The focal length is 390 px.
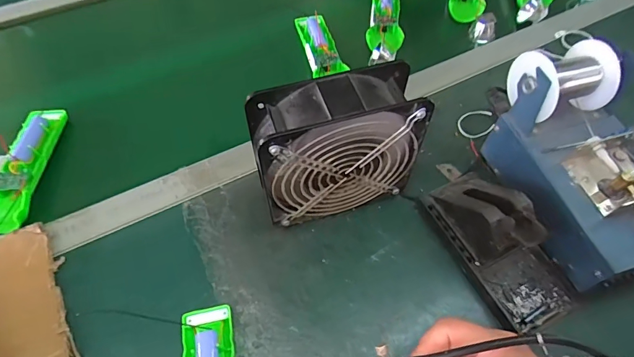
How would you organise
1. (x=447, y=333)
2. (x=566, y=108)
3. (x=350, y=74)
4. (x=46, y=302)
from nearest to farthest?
(x=447, y=333) < (x=350, y=74) < (x=46, y=302) < (x=566, y=108)

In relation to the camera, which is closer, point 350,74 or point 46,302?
point 350,74

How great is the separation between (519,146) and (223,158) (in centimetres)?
31.9

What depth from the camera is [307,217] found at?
1.360 ft

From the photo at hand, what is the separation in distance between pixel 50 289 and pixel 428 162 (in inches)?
16.19

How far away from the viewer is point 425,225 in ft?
1.365

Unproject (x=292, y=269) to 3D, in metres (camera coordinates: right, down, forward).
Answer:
(-0.024, 0.090, 0.389)

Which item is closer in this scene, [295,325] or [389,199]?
[295,325]

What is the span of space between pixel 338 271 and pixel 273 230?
8.0cm

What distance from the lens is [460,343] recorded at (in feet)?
0.769

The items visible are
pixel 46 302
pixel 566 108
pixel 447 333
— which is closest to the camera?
pixel 447 333

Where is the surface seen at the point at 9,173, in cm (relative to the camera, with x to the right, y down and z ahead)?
(-33.7, -0.5, 42.8)

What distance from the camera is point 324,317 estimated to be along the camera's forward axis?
1.193 ft

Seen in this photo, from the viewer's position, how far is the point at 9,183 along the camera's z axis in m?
0.421

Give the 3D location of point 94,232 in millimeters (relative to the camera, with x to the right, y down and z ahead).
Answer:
(-233, 56, 409)

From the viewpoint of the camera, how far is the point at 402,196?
43.1 centimetres

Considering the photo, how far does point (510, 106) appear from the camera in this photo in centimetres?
40.6

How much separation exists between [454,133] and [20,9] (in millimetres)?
730

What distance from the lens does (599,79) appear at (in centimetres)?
35.9

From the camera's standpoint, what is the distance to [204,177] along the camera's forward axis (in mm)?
444

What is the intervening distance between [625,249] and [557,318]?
8.7cm

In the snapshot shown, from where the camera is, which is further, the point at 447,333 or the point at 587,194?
the point at 587,194

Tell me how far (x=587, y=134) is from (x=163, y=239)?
43.7 cm
